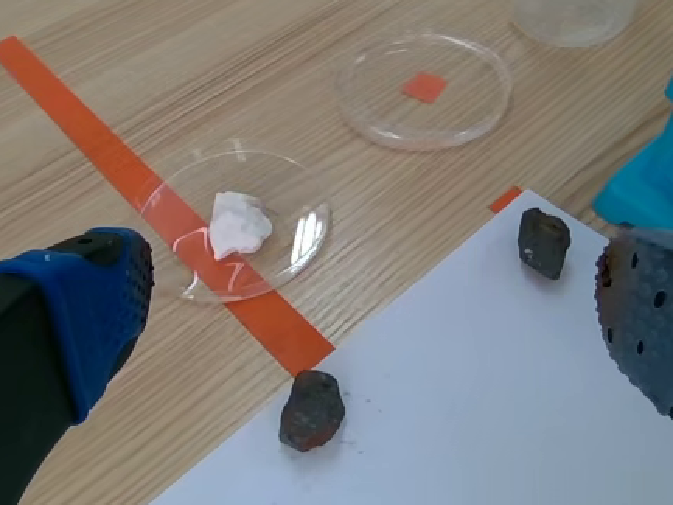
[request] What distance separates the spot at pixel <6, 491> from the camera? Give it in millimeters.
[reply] The spot at pixel <6, 491> sits about 81 millimeters away.
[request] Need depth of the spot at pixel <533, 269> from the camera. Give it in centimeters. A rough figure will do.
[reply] Approximately 25 centimeters.
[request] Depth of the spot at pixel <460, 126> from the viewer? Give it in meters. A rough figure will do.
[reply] It's 0.31 meters away.
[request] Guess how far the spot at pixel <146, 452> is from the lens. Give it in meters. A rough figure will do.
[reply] The spot at pixel <146, 452> sits about 0.22 meters away.
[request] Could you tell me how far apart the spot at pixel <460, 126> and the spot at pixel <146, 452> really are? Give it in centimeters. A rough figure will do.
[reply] That's roughly 21 centimeters.
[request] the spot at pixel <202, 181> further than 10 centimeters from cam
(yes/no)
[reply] yes
